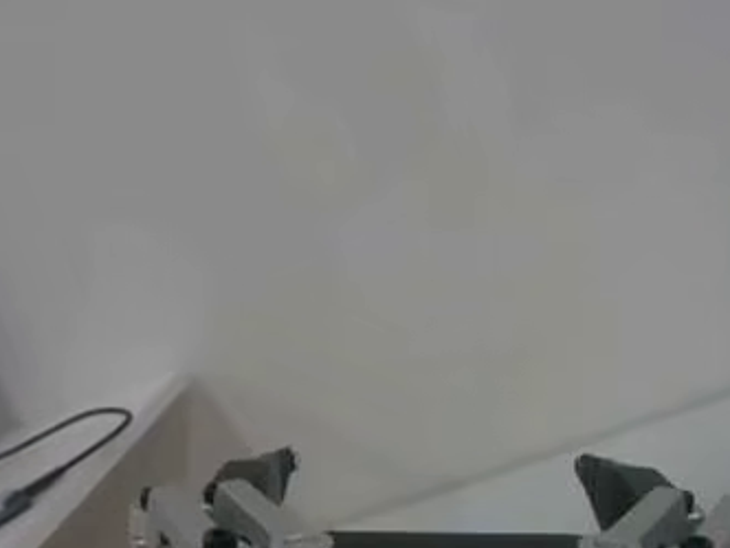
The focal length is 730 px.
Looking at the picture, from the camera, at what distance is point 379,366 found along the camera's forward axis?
2.246 ft

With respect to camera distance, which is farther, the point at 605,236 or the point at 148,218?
the point at 148,218

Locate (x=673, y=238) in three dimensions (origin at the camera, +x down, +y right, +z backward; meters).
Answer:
(-0.031, 0.274, -0.623)

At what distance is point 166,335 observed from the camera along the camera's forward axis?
70.9 cm

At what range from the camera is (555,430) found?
67.2 centimetres

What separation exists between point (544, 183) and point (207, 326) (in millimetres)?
341

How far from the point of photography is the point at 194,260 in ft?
2.257

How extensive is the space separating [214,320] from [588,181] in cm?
36.8

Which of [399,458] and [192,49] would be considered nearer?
[192,49]

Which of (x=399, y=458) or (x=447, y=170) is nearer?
(x=447, y=170)

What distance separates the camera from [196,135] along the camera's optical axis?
26.08 inches

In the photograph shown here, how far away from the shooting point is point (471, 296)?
658 millimetres

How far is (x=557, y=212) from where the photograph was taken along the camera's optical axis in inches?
24.88

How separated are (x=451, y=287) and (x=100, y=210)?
13.17 inches

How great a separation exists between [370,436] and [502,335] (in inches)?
6.40

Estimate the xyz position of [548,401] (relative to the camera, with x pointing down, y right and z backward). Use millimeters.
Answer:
(120, 173, -668)

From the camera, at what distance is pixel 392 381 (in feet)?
2.252

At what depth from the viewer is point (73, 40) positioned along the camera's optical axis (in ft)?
2.162

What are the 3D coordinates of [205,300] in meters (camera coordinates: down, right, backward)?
(0.025, -0.149, -0.695)

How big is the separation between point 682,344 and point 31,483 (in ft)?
1.762
